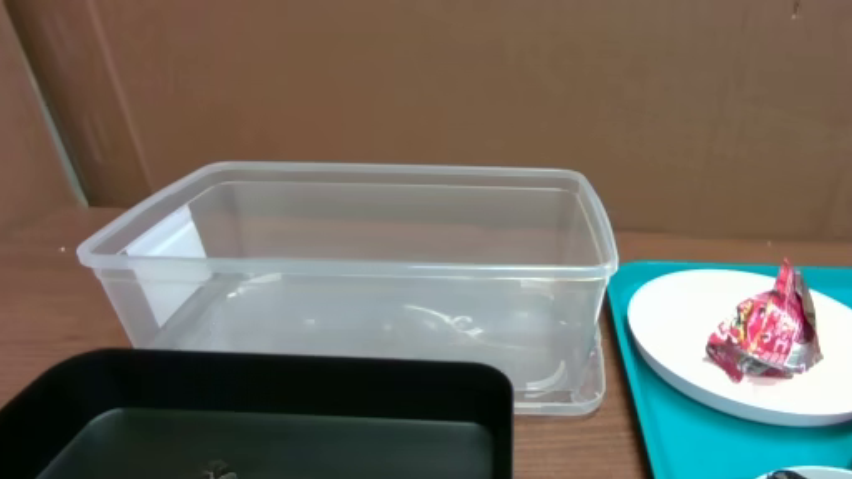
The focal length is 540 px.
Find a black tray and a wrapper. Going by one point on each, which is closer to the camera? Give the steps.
Black tray: at (253, 466), depth ≈ 30.1 cm
Wrapper: at (772, 321), depth ≈ 36.2 cm
Comparison: 30.1 < 36.2
Answer: black tray
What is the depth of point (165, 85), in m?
0.575
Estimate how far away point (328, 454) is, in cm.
31.1
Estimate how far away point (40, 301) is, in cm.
45.6
